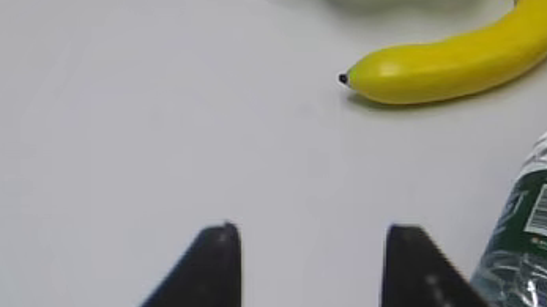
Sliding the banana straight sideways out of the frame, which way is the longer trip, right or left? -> left
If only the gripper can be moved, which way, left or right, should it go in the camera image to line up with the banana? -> right
